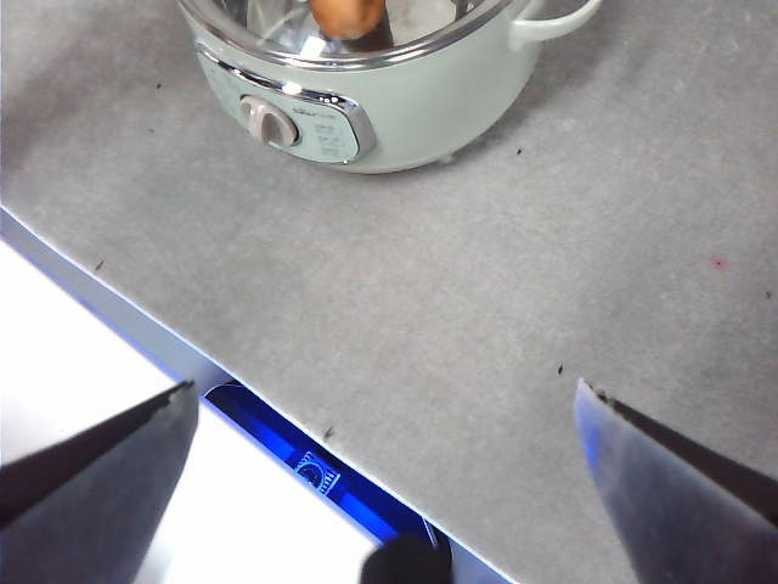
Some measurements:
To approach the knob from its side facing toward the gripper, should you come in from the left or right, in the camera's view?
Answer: right
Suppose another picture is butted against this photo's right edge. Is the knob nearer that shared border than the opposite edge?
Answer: no
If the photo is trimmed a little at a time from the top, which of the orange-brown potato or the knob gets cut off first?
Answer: the orange-brown potato
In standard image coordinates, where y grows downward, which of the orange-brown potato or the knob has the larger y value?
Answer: the knob
